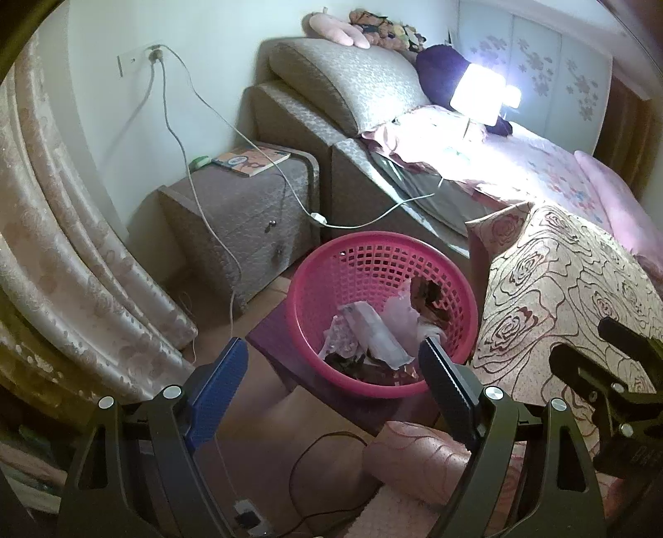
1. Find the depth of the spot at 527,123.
81.4 inches
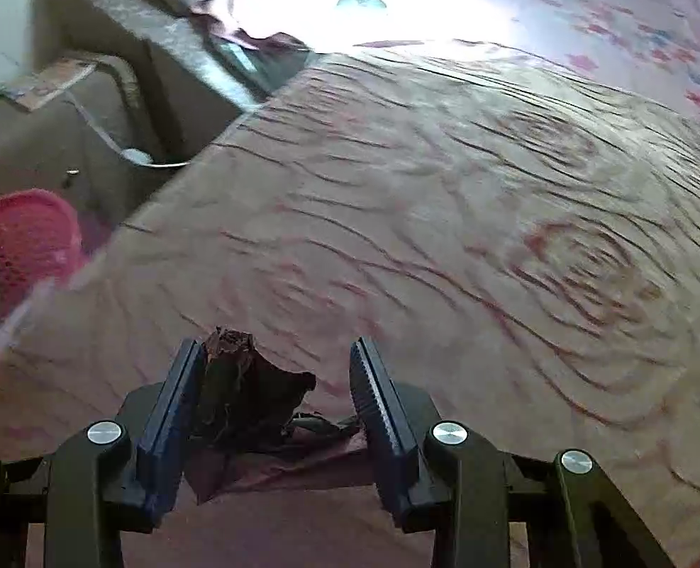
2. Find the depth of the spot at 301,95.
10.2 inches
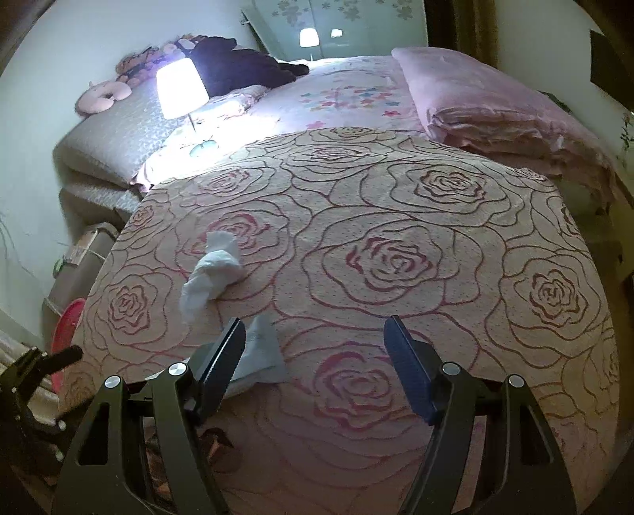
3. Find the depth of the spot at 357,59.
56.1 inches
